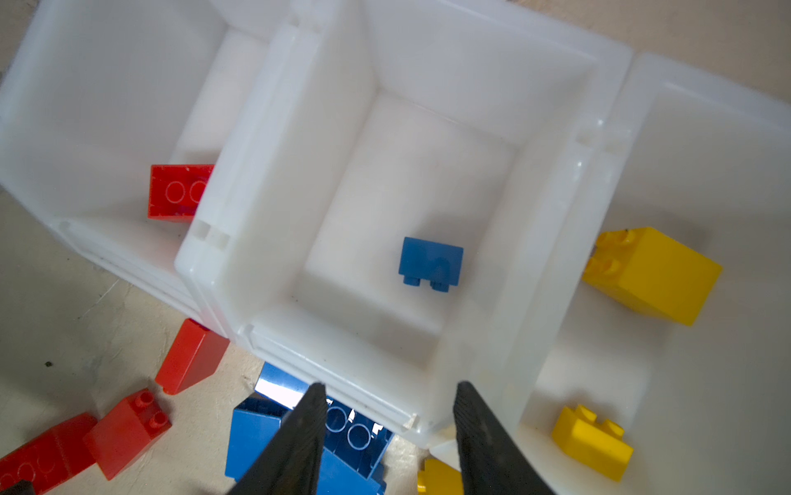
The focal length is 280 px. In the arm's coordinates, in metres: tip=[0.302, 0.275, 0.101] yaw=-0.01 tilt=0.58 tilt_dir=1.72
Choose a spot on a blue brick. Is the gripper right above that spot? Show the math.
Blue brick: pixel (429, 260)
Where the gripper would land: (402, 342)
Gap right in the picture ≈ 0.017 m
Gap up in the picture ≈ 0.047 m
Picture right, in the arm's axes = (cos(yaw), sin(yaw)) = (cos(-0.01), sin(-0.01)) = (1.000, -0.010)
Picture up, in the arm's axes = (-sin(yaw), cos(yaw)) = (0.010, 1.000)
Move = gap right · picture right + gap up · picture up = 0.017 · (1.000, -0.010) + 0.047 · (0.010, 1.000) = (0.017, 0.047) m
Goal = tip + move = (0.302, 0.275) + (0.017, 0.047) = (0.319, 0.322) m
Distance to move = √(0.017² + 0.047²) = 0.050 m
Lined up (within 0.02 m)? 0.050 ≥ 0.02, so no
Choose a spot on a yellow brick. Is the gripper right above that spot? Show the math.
Yellow brick: pixel (438, 478)
Where the gripper would land: (402, 342)
Gap right in the picture ≈ 0.020 m
Gap up in the picture ≈ -0.070 m
Picture right, in the arm's axes = (cos(yaw), sin(yaw)) = (cos(-0.01), sin(-0.01)) = (1.000, -0.010)
Picture up, in the arm's axes = (-sin(yaw), cos(yaw)) = (0.010, 1.000)
Move = gap right · picture right + gap up · picture up = 0.020 · (1.000, -0.010) + (-0.070) · (0.010, 1.000) = (0.019, -0.070) m
Goal = tip + move = (0.302, 0.275) + (0.019, -0.070) = (0.321, 0.205) m
Distance to move = √(0.019² + (-0.070)²) = 0.073 m
Lined up (within 0.02 m)? 0.073 ≥ 0.02, so no
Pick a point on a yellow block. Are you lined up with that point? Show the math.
Yellow block: pixel (591, 442)
Where the gripper would land: (402, 342)
Gap right in the picture ≈ 0.102 m
Gap up in the picture ≈ -0.045 m
Picture right, in the arm's axes = (cos(yaw), sin(yaw)) = (cos(-0.01), sin(-0.01)) = (1.000, -0.010)
Picture up, in the arm's axes = (-sin(yaw), cos(yaw)) = (0.010, 1.000)
Move = gap right · picture right + gap up · picture up = 0.102 · (1.000, -0.010) + (-0.045) · (0.010, 1.000) = (0.102, -0.046) m
Goal = tip + move = (0.302, 0.275) + (0.102, -0.046) = (0.404, 0.229) m
Distance to move = √(0.102² + (-0.046)²) = 0.112 m
Lined up (within 0.02 m)? 0.112 ≥ 0.02, so no
